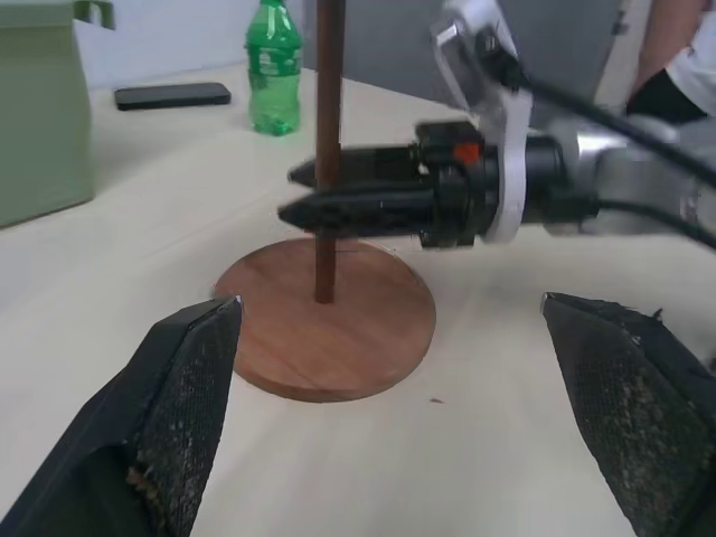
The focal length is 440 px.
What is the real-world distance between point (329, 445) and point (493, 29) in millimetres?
191

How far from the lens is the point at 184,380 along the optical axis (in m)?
0.070

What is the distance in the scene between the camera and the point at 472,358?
261 mm

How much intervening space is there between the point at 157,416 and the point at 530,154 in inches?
7.92

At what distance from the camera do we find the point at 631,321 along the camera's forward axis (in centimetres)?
7.6

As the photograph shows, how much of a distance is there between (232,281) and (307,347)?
7.5 cm

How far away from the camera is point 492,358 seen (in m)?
0.262

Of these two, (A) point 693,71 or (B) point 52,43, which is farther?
(A) point 693,71

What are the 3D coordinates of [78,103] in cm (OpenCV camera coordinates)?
(-20.7, -12.5, 32.3)

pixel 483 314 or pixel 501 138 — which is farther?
pixel 483 314

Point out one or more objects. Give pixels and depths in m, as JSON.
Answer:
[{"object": "person", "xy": [681, 66], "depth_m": 0.804}, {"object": "pole", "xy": [327, 134], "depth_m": 0.198}]

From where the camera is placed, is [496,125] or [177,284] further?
[177,284]

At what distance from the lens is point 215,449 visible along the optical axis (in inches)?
3.27

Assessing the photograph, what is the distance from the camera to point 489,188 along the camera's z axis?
0.204 m

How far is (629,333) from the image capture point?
0.240ft

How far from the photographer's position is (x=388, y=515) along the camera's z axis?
185 mm

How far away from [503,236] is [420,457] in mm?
113

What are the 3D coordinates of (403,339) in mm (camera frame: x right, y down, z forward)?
(26, 39, 255)
